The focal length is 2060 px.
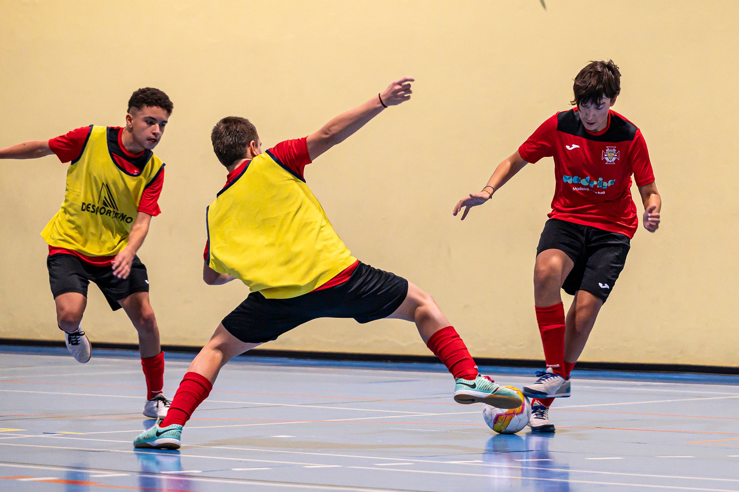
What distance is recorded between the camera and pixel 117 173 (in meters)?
11.3

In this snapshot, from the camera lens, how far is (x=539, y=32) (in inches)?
712

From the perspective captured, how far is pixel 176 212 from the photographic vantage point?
69.4ft

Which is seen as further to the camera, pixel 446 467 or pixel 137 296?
pixel 137 296

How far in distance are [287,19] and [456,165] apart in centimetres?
262

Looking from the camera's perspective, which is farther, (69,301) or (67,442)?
(69,301)

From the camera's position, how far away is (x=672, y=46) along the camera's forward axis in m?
17.2

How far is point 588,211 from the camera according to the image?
1043cm

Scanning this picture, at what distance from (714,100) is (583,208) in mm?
6932

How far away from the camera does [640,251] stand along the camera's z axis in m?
17.5

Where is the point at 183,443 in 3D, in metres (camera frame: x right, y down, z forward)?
(-0.81, 0.86, 9.01)

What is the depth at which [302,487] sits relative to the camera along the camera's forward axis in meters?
6.77

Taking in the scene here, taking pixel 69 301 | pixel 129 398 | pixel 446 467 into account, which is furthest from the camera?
pixel 129 398

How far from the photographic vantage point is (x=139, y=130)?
11.2 m

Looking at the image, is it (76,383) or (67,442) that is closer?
(67,442)

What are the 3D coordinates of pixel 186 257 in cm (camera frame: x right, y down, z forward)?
(-188, 11, 2116)

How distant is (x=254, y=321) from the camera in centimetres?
862

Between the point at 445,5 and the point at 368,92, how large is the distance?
119cm

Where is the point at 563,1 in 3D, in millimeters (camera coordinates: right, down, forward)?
(1686, -2119, 17875)

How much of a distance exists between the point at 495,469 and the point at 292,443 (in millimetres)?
1627

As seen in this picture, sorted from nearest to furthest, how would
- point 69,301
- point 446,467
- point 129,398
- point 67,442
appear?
1. point 446,467
2. point 67,442
3. point 69,301
4. point 129,398

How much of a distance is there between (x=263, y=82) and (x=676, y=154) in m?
4.88

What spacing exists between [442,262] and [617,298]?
6.52ft
